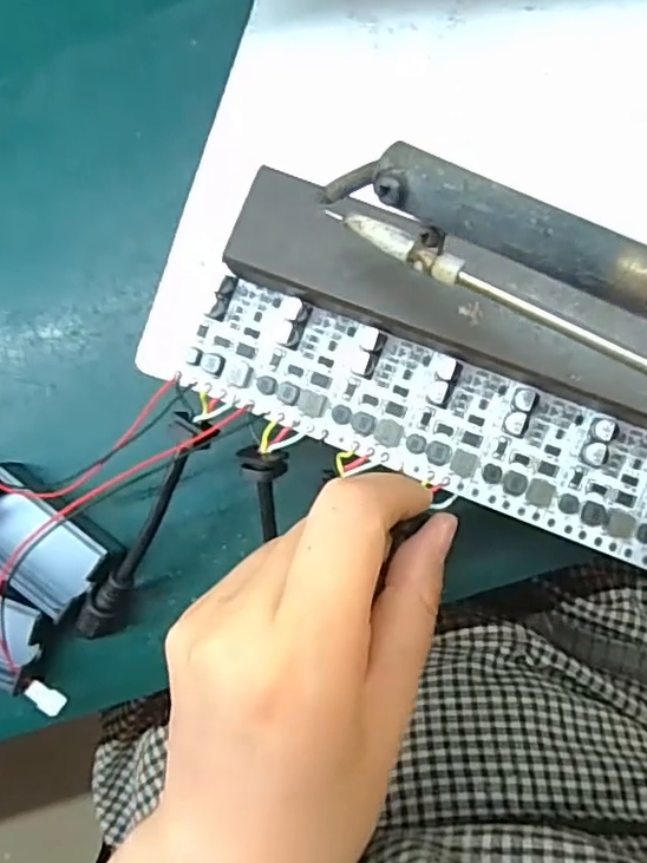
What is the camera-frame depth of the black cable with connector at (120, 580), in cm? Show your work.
Edges: (196, 424), (87, 639)
Physical size across the line of sight ≈ 7.6 cm
Size in pixels = √((196 − 87)² + (639 − 424)²) = 241 px
Focal length ≈ 710 px
Depth = focal length × physical size / size in pixels = 710 × 7.6 / 241 = 22.4 cm
